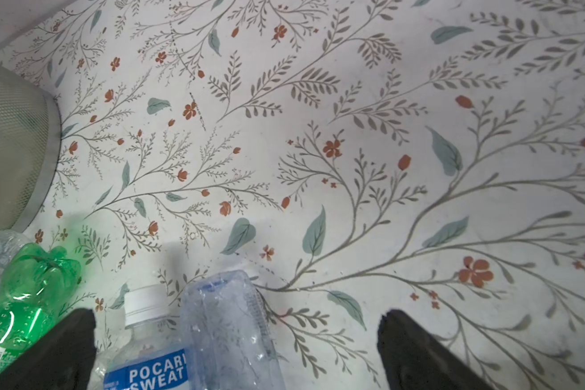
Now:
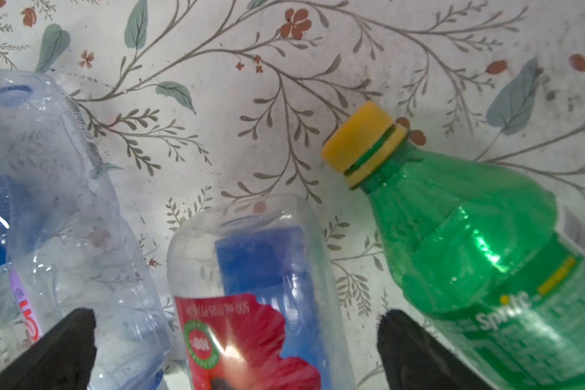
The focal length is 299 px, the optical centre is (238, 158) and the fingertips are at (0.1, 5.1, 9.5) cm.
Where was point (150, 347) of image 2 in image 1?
out of view
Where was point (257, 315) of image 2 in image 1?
out of view
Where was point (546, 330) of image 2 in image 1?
out of view
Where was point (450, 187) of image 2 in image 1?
out of view
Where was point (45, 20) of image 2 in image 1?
[237, 213]
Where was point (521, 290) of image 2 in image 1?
out of view
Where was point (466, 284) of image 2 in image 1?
out of view
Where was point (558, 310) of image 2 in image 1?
out of view
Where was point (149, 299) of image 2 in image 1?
out of view
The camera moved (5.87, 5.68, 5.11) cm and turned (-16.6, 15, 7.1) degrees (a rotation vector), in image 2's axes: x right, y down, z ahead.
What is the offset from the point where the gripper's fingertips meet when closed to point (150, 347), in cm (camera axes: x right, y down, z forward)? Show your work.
Match in image 1: out of view, so can't triangulate
Estimated depth: about 16.4 cm
Right of the camera: about -4.9 cm
Down from the camera: about 9.7 cm
From the fingertips = (right, down, depth) - fingertips = (-4.9, 9.7, 16.4) - (0.1, 5.1, 9.5) = (-5.0, 4.6, 6.9) cm
Would closing now pinch that exact spot? no
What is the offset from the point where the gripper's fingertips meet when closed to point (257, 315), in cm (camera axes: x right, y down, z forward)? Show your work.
Match in image 1: out of view, so can't triangulate
Estimated depth: about 10.2 cm
Right of the camera: about 0.6 cm
Down from the camera: about 5.0 cm
From the fingertips = (right, down, depth) - fingertips = (0.6, 5.0, 10.2) - (0.1, 5.1, 9.5) = (0.5, -0.1, 0.7) cm
Would closing now pinch that exact spot? maybe
